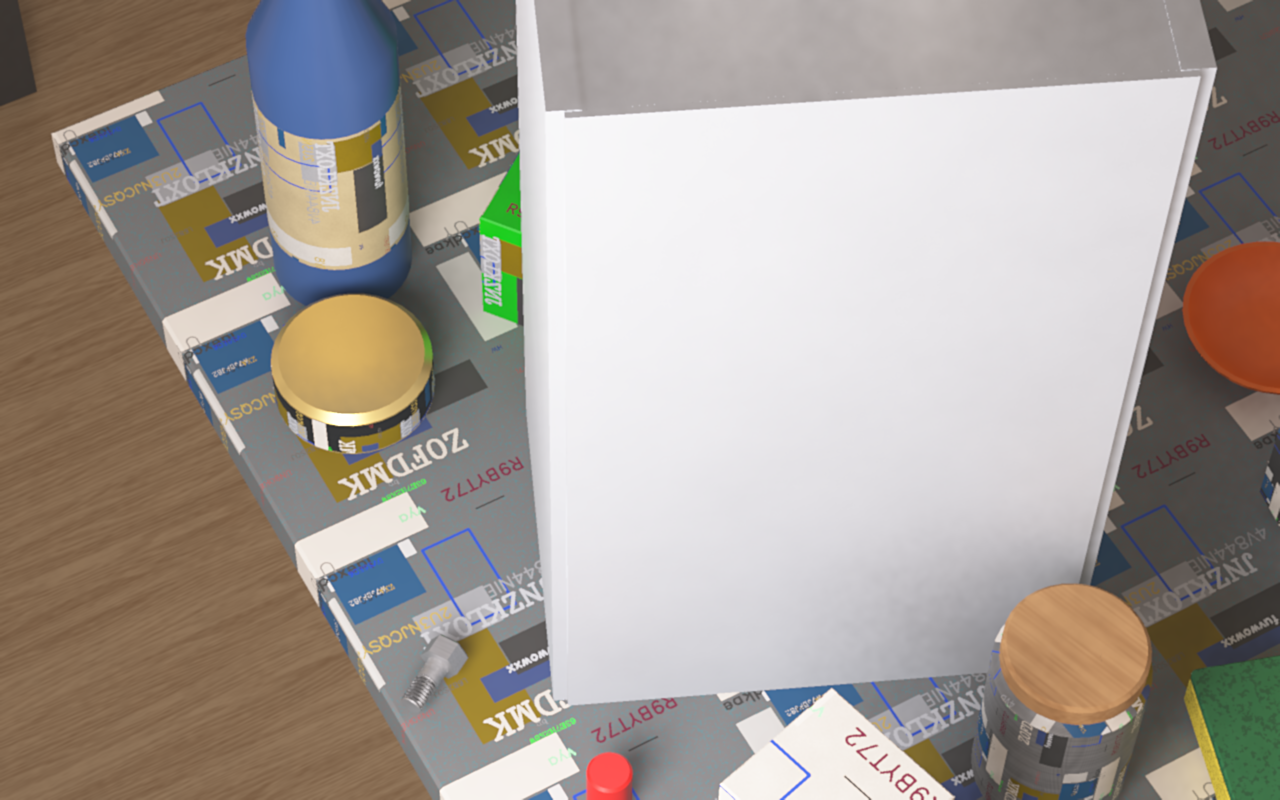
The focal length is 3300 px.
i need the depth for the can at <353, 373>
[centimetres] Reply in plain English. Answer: That's 173 centimetres.
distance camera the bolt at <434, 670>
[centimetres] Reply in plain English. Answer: 165 centimetres or so.
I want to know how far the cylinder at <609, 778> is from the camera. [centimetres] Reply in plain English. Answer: About 160 centimetres from the camera.
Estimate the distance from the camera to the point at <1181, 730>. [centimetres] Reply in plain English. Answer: Looks like 166 centimetres.
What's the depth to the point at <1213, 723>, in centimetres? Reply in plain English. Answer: About 163 centimetres.
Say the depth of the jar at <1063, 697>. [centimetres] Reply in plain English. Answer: I'd estimate 153 centimetres.
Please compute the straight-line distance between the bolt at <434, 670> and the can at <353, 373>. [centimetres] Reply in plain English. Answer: I get 17 centimetres.
